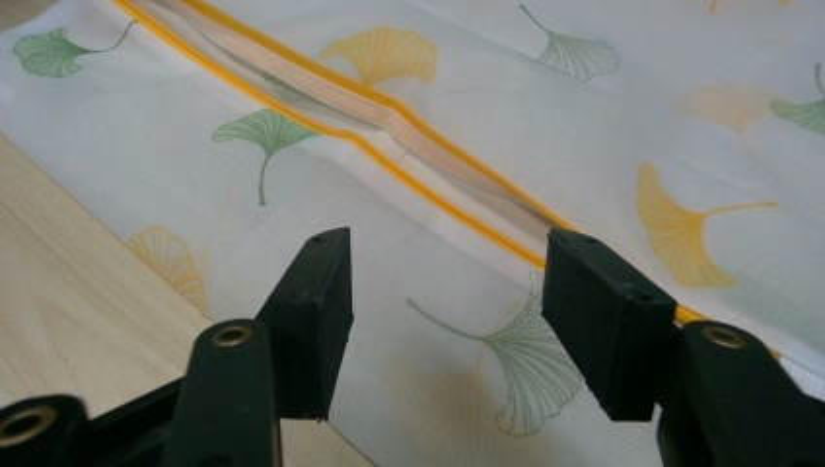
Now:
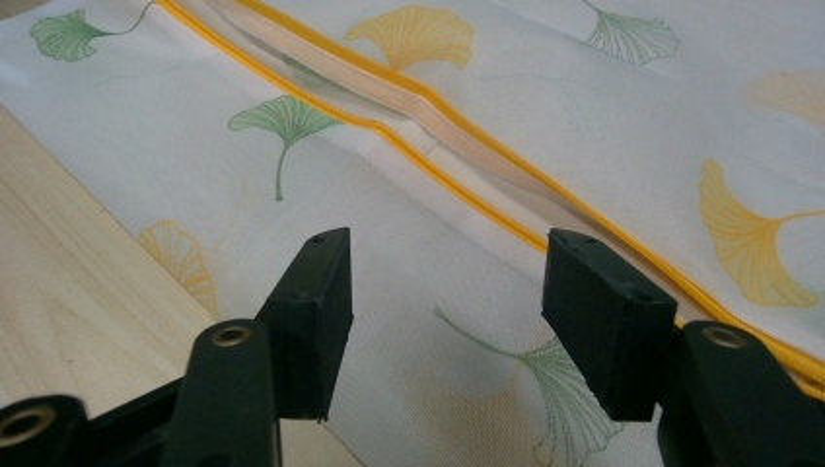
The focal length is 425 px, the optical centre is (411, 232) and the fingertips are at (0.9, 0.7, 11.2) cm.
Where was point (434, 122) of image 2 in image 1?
[404, 132]
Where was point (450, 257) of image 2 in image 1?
[421, 254]
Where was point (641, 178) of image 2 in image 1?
[586, 179]
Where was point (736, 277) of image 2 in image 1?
[667, 263]
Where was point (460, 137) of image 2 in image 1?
[428, 145]
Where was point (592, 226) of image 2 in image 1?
[545, 222]
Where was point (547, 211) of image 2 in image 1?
[505, 209]
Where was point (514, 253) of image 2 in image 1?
[478, 249]
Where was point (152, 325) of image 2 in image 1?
[145, 324]
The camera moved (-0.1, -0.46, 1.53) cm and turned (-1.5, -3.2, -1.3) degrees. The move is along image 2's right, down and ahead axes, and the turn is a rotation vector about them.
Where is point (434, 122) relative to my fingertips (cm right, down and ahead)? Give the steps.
Match in image 1: (404, 132)
Lens distortion: small
Without the rotation = (404, 132) rotated by (1.5, 3.2, 1.3) degrees = (430, 120)
Parallax in x = 430 − 434 = -4 px, too small to triangulate
Estimated depth ≈ 16.7 cm
Right of the camera = (x − centre x) × depth / focal length = (434 − 411) × 16.7 / 425 = 0.9 cm
Down from the camera = (y − centre y) × depth / focal length = (122 − 232) × 16.7 / 425 = -4.3 cm
Offset = (right, down, depth) − fingertips = (0.9, -4.3, 16.7) − (0.9, 0.7, 11.2) = (0.0, -5.0, 5.5) cm
Between the fingers? no
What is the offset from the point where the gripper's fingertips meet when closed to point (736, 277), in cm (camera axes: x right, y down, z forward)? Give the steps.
Match in image 1: (667, 263)
Lens distortion: small
Without the rotation = (667, 263) rotated by (1.5, 3.2, 1.3) degrees = (699, 259)
Parallax in x = 699 − 736 = -37 px
Pixels from centre = 699 − 411 = 288 px
Depth = (focal length × move right − pixels from centre × move ahead) / parallax = (425 × (-0.1) − 288 × 1.53) / (-37) = (-42.5 − 440.64) / (-37) = -483.14 / (-37) = 13.1 cm
Right of the camera = (x − centre x) × depth / focal length = (736 − 411) × 13.1 / 425 = 10.0 cm
Down from the camera = (y − centre y) × depth / focal length = (277 − 232) × 13.1 / 425 = 1.4 cm
Offset = (right, down, depth) − fingertips = (10.0, 1.4, 13.1) − (0.9, 0.7, 11.2) = (9.1, 0.7, 1.9) cm
Between the fingers? no
